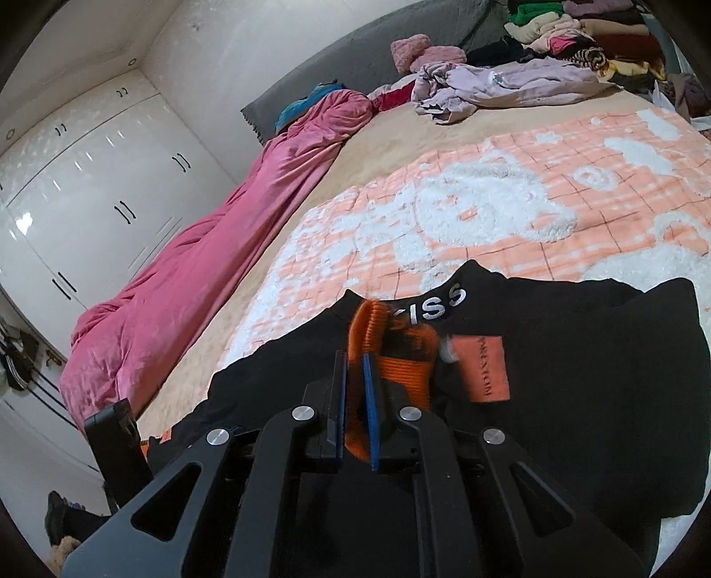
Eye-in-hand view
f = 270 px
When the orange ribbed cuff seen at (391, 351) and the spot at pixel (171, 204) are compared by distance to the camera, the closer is the orange ribbed cuff seen at (391, 351).
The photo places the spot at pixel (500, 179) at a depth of 31 cm.
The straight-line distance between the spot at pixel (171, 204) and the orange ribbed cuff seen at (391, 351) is 257 cm.
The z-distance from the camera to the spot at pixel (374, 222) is 42 cm.
